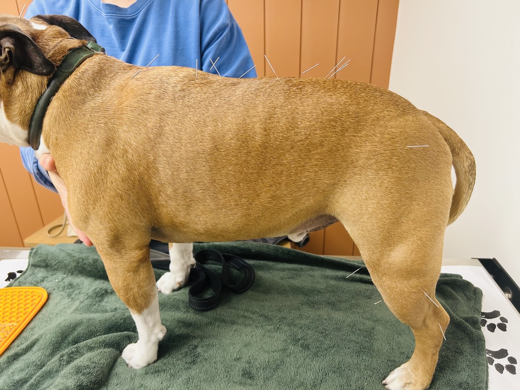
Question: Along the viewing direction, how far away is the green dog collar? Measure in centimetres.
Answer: 56.4

